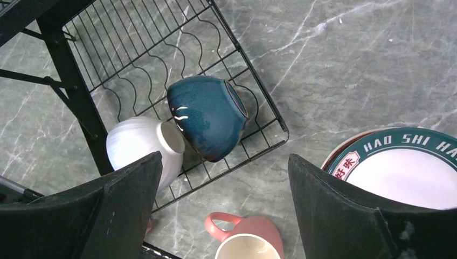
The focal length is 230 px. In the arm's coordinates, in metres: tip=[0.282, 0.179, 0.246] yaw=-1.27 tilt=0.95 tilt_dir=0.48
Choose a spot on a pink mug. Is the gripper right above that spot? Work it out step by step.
Pink mug: at (256, 226)
Going straight down, the gripper lands at: (266, 148)
Error right in the image ≈ -0.009 m
Error up in the image ≈ -0.102 m
Image right, in the arm's axes = (cos(yaw), sin(yaw)) = (cos(-1.27), sin(-1.27)) = (0.296, -0.955)
Image up, in the arm's axes = (-sin(yaw), cos(yaw)) = (0.955, 0.296)
Move = error right × image right + error up × image up = -0.009 × (0.296, -0.955) + (-0.102) × (0.955, 0.296) = (-0.100, -0.022) m
Target = tip + move = (0.282, 0.179) + (-0.100, -0.022) = (0.182, 0.157) m
Distance to move = √((-0.100)² + (-0.022)²) = 0.102 m
Lined up (within 0.02 m)? 0.102 ≥ 0.02, so no
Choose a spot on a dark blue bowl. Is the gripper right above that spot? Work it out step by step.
Dark blue bowl: at (205, 103)
Going straight down, the gripper lands at: (266, 148)
Error right in the image ≈ -0.056 m
Error up in the image ≈ 0.055 m
Image right, in the arm's axes = (cos(yaw), sin(yaw)) = (cos(-1.27), sin(-1.27)) = (0.296, -0.955)
Image up, in the arm's axes = (-sin(yaw), cos(yaw)) = (0.955, 0.296)
Move = error right × image right + error up × image up = -0.056 × (0.296, -0.955) + 0.055 × (0.955, 0.296) = (0.036, 0.070) m
Target = tip + move = (0.282, 0.179) + (0.036, 0.070) = (0.318, 0.249) m
Distance to move = √(0.036² + 0.070²) = 0.079 m
Lined up (within 0.02 m)? 0.079 ≥ 0.02, so no
